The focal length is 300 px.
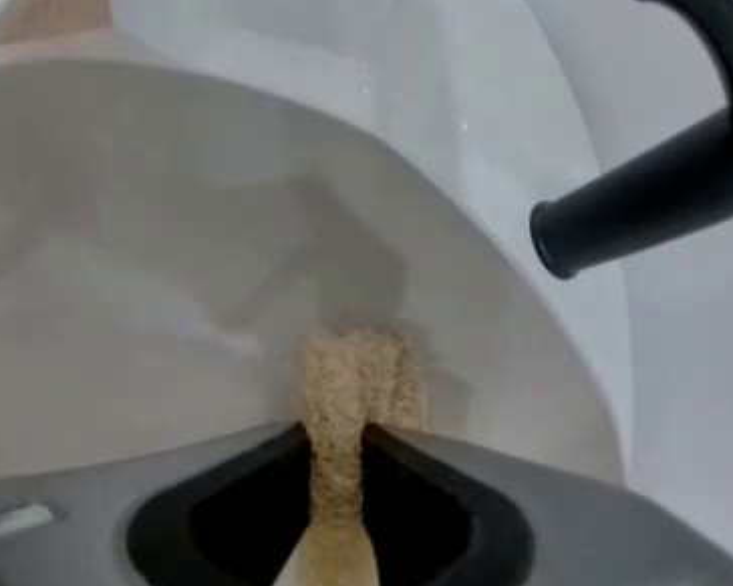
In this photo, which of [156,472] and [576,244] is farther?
[576,244]

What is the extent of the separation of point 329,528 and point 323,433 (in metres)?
0.04

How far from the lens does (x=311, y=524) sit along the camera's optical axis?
0.309 ft

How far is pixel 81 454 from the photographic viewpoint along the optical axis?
0.270 ft

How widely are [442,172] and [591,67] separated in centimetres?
22.0

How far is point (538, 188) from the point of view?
0.531 feet

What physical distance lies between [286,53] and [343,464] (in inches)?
12.25

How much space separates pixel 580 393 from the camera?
0.14 metres

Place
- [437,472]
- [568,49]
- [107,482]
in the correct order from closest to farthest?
1. [107,482]
2. [437,472]
3. [568,49]

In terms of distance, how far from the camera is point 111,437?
8.8 centimetres

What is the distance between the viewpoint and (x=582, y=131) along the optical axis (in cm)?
20.0

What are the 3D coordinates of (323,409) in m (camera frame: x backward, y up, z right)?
(-0.106, -0.042, -0.015)

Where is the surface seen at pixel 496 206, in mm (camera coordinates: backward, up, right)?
(-146, 43, 67)

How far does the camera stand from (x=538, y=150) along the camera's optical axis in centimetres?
17.2

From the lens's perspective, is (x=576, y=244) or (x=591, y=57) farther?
(x=591, y=57)

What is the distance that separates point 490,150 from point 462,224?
57 millimetres

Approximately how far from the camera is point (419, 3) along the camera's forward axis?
0.627 ft

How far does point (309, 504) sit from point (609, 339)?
177 millimetres

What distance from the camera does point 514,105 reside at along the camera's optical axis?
177 millimetres

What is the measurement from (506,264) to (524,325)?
30 millimetres

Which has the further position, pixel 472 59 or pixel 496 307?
pixel 472 59

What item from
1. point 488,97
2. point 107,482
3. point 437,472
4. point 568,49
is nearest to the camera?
point 107,482

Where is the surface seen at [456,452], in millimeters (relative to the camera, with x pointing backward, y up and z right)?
(-83, -46, 26)
